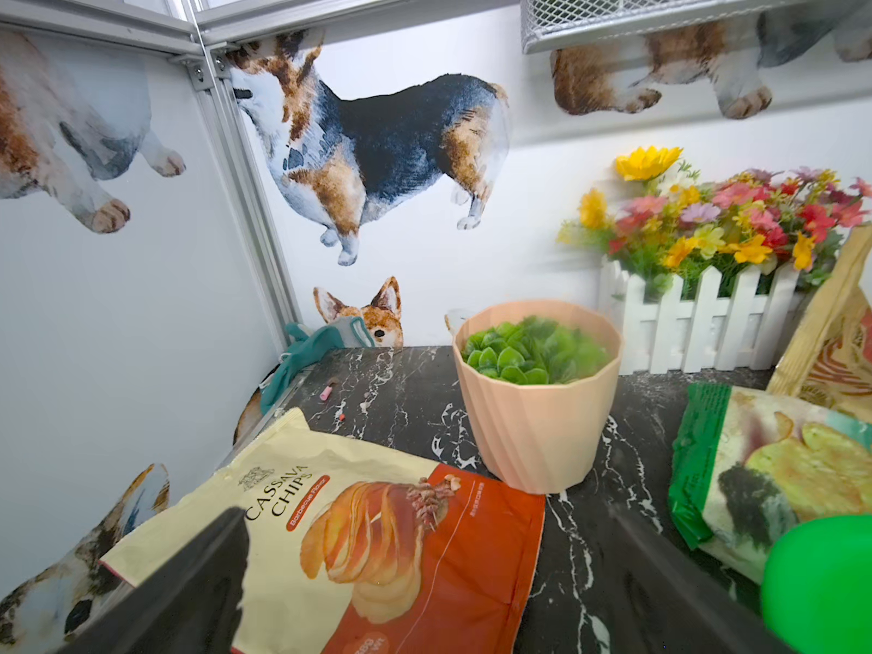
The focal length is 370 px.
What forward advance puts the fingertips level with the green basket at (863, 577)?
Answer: 3.8 centimeters
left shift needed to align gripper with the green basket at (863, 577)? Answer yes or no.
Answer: no
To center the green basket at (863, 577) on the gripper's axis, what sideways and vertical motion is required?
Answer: right 20.1 centimeters and down 8.8 centimeters
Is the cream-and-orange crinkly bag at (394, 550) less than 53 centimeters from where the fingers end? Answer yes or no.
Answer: yes
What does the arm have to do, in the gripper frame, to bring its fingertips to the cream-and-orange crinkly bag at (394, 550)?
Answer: left 2.6 centimeters, down 18.7 centimeters and forward 11.3 centimeters
